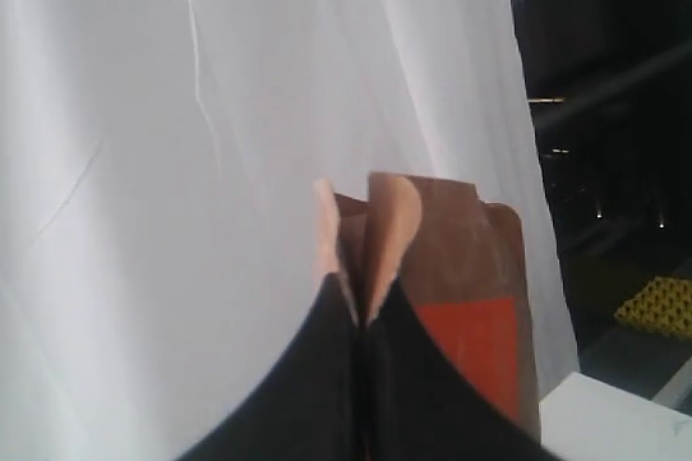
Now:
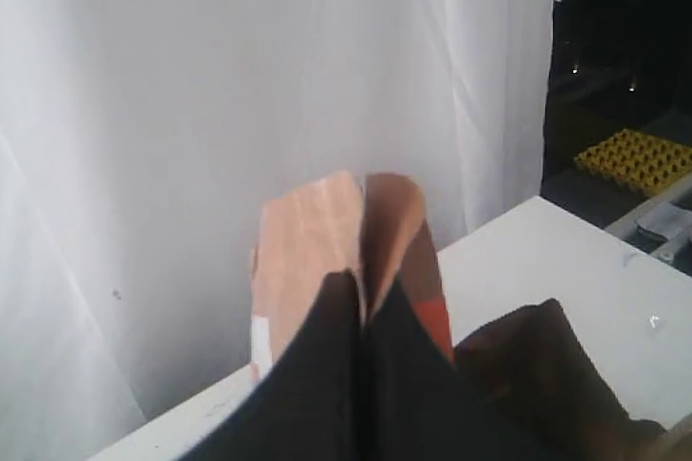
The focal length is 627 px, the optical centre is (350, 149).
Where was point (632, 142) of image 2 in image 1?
[668, 289]
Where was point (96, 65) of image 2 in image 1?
[148, 319]
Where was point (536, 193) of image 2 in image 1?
[575, 368]
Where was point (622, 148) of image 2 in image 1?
[659, 297]
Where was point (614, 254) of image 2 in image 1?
[666, 426]
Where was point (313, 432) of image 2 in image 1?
on the gripper
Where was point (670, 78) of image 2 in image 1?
[687, 219]
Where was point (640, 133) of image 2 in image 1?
[673, 279]
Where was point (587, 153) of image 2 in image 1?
[626, 308]
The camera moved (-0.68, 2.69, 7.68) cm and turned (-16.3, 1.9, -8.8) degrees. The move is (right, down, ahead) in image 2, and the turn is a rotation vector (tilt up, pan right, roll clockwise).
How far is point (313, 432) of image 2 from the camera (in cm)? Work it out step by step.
Same point in image 1: it moves with the camera, so can't triangulate
Depth ≈ 6.8 cm
